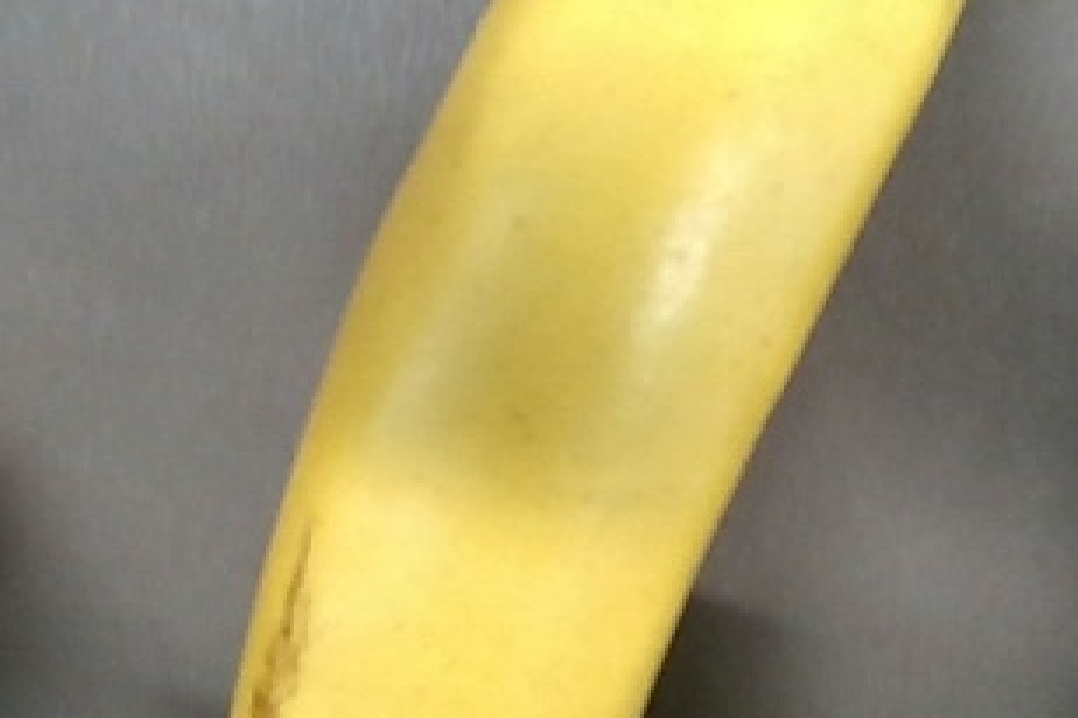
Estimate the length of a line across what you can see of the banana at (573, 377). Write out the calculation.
Real span ≈ 3.5 cm
Edge pixels: (347, 309), (756, 433)
Span in the image = √((756 - 347)² + (433 - 309)²) = 427 px
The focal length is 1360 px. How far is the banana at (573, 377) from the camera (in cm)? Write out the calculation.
Distance from the camera = focal length × real span / span in the image = 1360 × 3.5 / 427 = 11.1 cm
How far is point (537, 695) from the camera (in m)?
0.110
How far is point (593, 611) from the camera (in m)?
0.109
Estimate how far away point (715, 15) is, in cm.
10.3
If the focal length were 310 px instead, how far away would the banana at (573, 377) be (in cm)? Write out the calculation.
Distance from the camera = focal length × real span / span in the image = 310 × 3.5 / 427 = 2.5 cm
